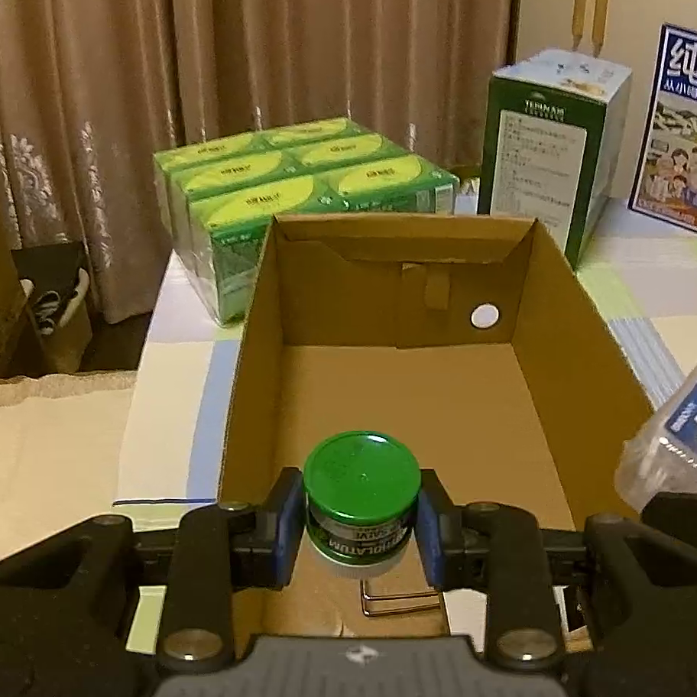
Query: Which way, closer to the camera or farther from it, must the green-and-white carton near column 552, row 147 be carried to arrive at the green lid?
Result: closer
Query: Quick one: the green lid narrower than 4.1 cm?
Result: yes
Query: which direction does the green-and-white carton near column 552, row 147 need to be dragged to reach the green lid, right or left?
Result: left
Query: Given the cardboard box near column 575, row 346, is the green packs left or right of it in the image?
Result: left
